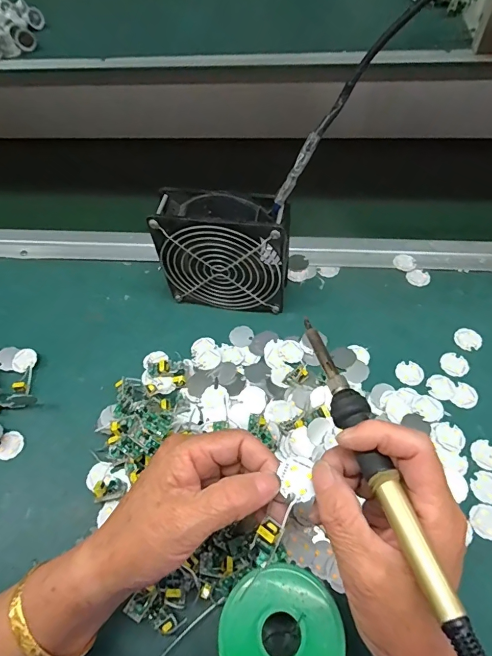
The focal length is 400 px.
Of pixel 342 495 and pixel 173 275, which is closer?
pixel 342 495

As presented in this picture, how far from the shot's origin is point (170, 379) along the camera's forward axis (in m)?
0.376

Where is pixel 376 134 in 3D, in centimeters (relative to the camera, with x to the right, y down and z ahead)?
(17.6, -26.2, 54.7)

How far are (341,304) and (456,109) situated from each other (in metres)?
0.326

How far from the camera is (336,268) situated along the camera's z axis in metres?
0.451

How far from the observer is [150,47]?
39.86 inches

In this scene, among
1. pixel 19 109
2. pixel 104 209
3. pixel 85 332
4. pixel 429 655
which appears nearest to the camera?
pixel 429 655

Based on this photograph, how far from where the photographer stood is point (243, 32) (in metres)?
1.040

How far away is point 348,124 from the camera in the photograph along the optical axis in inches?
20.99

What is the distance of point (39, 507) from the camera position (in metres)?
0.333

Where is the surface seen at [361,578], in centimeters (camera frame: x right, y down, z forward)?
(5.5, 11.9, 19.2)

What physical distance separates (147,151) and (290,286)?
322 millimetres

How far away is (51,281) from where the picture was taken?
0.468m

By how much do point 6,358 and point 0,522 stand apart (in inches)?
6.06

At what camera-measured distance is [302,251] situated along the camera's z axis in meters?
0.461

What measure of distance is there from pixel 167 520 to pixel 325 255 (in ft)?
1.100

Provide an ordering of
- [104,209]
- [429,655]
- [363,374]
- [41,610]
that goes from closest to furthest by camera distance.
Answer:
[429,655]
[41,610]
[363,374]
[104,209]

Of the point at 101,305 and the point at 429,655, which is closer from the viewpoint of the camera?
the point at 429,655

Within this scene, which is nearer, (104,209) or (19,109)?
(104,209)

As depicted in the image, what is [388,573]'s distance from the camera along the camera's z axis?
19.1 cm

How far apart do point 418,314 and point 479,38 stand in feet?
1.882

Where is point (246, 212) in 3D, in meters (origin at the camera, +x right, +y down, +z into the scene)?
(0.001, -0.098, 0.345)

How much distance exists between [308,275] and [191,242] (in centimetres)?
14.8
